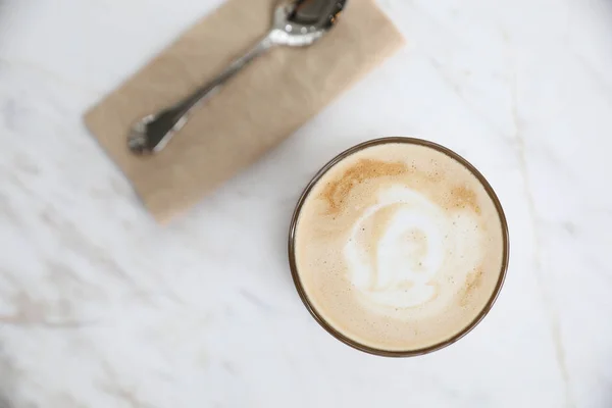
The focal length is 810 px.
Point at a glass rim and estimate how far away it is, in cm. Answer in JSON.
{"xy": [357, 343], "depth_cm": 35.7}
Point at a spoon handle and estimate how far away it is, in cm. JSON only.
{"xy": [185, 107], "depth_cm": 36.8}
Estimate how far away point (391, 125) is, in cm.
38.4
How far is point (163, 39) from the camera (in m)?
0.378
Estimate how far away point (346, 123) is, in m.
0.383
